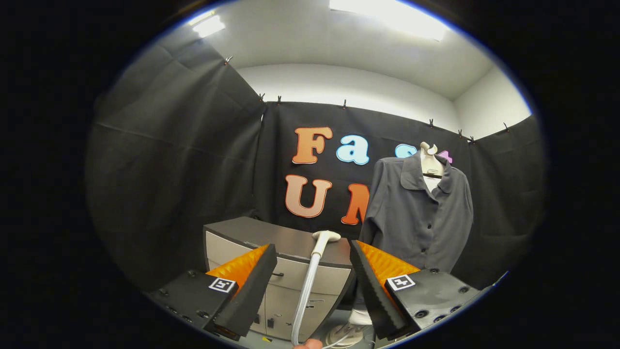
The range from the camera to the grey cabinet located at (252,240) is 49.6cm.
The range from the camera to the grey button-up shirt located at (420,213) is 43.7cm.
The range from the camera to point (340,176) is 114.9cm.
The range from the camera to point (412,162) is 48.5cm.
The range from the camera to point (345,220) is 111.9cm.
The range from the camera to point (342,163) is 115.6cm.
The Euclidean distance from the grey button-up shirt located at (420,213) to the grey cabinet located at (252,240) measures 59.2cm.
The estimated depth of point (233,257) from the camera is 45.7cm.
